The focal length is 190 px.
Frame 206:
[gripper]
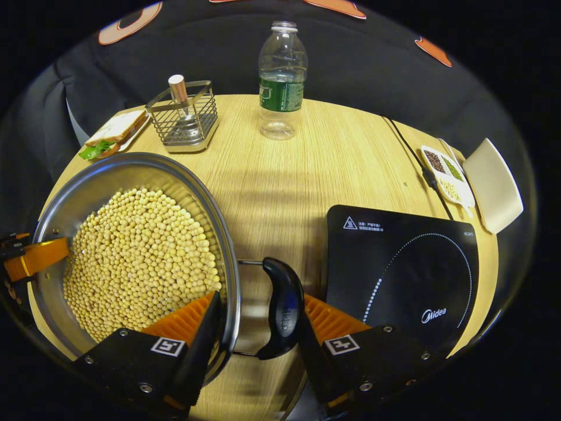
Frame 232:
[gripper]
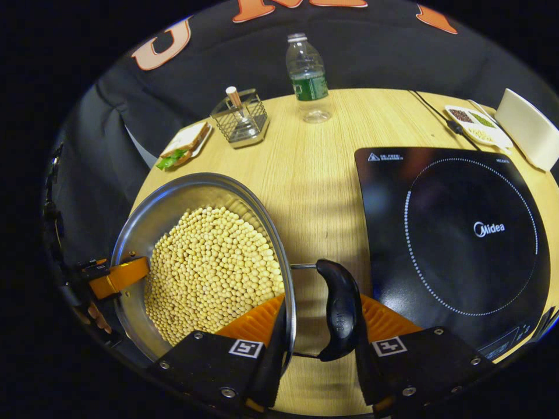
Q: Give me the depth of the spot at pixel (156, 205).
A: It's roughly 0.200 m from the lens.
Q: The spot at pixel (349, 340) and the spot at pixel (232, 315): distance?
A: I get 0.134 m.
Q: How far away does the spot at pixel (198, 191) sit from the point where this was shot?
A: I'd say 0.198 m.
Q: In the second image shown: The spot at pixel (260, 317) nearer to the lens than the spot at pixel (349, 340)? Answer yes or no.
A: no
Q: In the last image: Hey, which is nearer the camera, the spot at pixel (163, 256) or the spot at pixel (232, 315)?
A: Looks like the spot at pixel (232, 315).
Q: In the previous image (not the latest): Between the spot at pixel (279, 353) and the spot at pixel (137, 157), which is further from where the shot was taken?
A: Farther: the spot at pixel (137, 157)
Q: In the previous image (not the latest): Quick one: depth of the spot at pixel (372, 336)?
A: Roughly 0.060 m from the viewpoint.
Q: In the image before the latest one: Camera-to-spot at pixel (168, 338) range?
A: 0.057 m, roughly.
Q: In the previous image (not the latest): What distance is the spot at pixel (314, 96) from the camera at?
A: 0.389 m, roughly.
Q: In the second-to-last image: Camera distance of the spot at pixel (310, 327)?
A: 0.085 m from the camera.
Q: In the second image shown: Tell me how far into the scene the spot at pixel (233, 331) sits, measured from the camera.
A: About 0.078 m from the camera.
